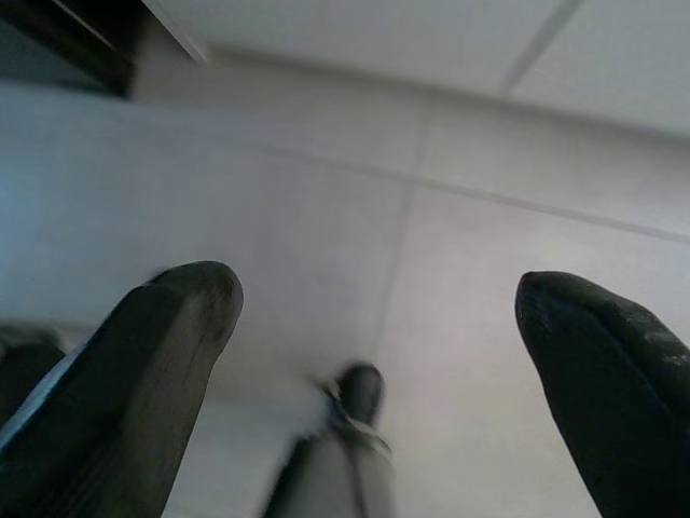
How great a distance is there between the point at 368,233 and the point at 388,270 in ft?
0.208

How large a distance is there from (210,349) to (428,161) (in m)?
0.611

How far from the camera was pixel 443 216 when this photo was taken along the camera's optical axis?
0.653 m

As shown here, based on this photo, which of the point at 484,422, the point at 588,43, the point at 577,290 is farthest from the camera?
the point at 484,422

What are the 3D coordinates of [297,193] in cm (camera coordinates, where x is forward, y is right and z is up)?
(67.5, -7.5, 9.3)

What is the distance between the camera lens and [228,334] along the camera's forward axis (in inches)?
3.89

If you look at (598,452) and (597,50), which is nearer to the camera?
(598,452)

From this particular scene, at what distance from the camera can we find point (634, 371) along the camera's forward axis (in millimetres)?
63

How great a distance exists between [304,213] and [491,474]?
1.552ft

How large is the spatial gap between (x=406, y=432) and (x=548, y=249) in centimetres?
34.2

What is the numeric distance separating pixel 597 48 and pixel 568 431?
1.667 ft

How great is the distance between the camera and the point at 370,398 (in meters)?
0.603

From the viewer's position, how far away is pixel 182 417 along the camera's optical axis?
7.4 centimetres

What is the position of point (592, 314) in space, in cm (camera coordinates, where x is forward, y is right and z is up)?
(7.3, 4.2, -1.0)

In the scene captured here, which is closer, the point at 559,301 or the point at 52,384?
the point at 52,384

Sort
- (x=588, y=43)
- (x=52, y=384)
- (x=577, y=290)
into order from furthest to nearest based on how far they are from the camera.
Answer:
(x=588, y=43) → (x=577, y=290) → (x=52, y=384)

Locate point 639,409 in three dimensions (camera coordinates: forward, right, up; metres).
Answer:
(0.062, 0.042, -0.022)

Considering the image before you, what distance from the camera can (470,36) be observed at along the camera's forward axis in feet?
1.590

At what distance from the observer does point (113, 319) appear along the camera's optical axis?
0.227 ft

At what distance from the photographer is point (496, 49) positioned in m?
0.501

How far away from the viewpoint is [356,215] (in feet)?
2.180

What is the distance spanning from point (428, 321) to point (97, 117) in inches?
27.87

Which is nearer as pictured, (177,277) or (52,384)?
(52,384)
